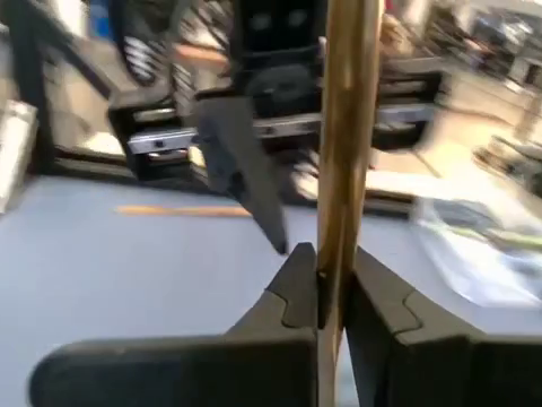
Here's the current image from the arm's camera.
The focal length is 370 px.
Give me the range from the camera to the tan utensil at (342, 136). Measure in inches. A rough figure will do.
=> about 3 in
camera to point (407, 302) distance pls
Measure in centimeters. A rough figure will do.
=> about 7 cm
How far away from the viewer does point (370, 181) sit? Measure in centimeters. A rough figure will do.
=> about 68 cm
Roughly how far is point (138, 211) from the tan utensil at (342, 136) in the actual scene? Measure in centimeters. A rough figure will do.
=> about 48 cm
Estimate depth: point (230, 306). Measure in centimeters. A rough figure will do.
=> about 38 cm
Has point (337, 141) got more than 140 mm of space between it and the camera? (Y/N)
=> N
